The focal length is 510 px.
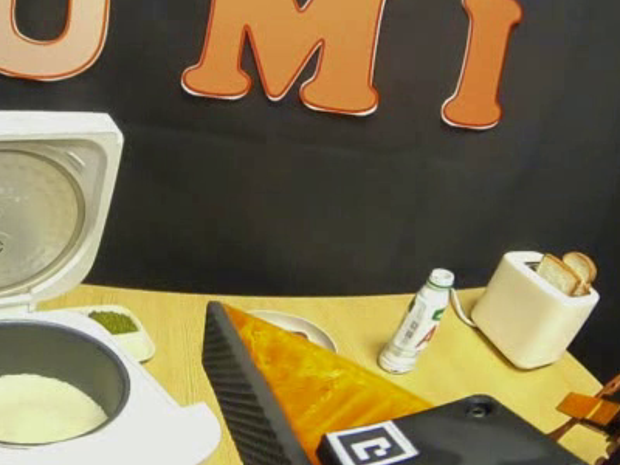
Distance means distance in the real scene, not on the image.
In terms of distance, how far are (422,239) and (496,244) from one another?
0.23 m

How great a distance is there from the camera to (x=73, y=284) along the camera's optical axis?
50.0 cm

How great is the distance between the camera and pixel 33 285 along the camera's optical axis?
0.47 metres

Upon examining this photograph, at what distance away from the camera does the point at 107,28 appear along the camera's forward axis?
2.251 feet

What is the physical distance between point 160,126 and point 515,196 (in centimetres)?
81.3

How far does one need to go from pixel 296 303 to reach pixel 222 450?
16.04 inches

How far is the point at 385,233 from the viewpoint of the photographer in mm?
1030

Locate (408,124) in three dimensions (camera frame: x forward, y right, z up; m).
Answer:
(0.923, 0.196, 0.214)

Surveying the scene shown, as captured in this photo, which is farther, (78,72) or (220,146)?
(220,146)

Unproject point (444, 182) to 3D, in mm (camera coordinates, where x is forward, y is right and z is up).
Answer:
(1013, 284, 99)

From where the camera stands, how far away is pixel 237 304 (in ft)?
2.88

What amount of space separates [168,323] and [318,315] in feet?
0.89

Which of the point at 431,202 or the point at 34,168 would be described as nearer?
the point at 34,168

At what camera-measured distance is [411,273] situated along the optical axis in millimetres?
1108

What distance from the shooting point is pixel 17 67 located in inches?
26.85

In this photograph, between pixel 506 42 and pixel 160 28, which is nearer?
pixel 160 28

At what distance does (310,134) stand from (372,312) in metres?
0.39

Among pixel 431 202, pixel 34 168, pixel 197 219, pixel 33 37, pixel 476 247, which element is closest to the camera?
pixel 34 168

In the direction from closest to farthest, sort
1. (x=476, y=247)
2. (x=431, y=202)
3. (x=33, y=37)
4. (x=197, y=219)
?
1. (x=33, y=37)
2. (x=197, y=219)
3. (x=431, y=202)
4. (x=476, y=247)

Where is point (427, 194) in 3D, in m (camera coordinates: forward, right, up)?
(1.014, 0.245, 0.074)

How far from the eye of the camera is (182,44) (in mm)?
732

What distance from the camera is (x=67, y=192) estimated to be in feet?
1.38

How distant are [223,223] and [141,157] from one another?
21.2cm
